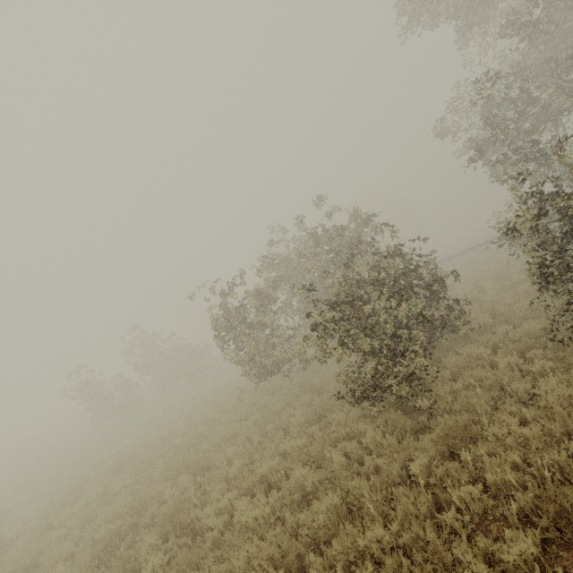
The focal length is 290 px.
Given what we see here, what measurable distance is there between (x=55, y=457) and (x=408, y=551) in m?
27.6

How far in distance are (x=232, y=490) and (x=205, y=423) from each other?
741 centimetres

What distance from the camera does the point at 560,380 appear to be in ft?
18.7

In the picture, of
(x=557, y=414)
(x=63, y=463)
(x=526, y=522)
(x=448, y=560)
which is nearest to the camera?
(x=448, y=560)

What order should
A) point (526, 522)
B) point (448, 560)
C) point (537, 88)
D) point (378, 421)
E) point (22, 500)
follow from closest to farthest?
point (448, 560)
point (526, 522)
point (378, 421)
point (537, 88)
point (22, 500)

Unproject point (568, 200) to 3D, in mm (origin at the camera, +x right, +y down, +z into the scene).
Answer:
(5045, -1527, 5117)

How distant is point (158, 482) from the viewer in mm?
9328

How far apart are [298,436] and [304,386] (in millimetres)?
3423

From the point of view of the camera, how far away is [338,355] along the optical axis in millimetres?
6168

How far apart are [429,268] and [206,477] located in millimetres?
9383

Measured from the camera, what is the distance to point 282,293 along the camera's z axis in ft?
46.4

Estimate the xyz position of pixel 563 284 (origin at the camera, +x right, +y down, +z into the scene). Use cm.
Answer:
(559, -5, 578)

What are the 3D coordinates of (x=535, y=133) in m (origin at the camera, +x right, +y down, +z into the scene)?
(9.19, -5.62, 10.55)

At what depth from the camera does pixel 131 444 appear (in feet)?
52.8

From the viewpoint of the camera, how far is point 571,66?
9.23 metres

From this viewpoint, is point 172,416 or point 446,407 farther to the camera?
point 172,416

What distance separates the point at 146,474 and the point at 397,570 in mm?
10082

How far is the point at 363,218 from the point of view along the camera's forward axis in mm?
12023

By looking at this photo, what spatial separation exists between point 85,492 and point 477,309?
58.5ft

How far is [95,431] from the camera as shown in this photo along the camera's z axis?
2492 cm

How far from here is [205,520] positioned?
21.5 ft

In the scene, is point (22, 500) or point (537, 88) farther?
point (22, 500)

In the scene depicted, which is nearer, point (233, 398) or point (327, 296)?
point (327, 296)
